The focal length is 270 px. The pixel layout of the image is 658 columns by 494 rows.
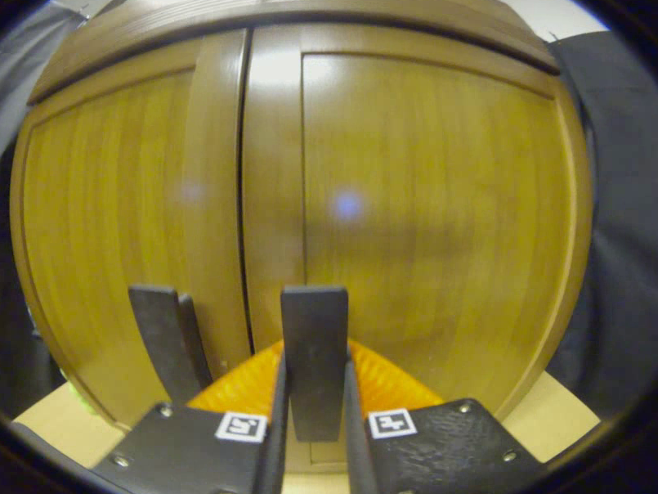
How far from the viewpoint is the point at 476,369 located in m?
0.167

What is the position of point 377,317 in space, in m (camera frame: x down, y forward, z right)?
(0.048, 0.149, 0.029)

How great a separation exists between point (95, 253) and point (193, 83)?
5.90 inches

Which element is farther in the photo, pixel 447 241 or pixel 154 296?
pixel 447 241

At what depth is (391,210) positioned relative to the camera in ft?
0.453

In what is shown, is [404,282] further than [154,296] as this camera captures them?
Yes

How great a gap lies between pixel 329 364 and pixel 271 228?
0.264 feet

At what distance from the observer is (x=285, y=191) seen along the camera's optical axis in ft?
0.417

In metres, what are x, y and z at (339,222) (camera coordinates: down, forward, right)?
(-0.015, 0.137, 0.006)

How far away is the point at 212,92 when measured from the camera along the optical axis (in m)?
0.110

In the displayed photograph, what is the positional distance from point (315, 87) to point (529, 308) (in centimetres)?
23.6

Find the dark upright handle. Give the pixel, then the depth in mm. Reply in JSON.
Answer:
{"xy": [315, 345], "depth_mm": 109}

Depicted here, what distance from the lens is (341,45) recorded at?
11.6 cm

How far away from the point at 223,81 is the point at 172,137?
0.051m

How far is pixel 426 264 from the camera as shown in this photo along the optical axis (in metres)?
0.145

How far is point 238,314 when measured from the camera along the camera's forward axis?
0.438ft

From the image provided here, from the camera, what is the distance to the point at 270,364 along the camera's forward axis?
0.111 meters
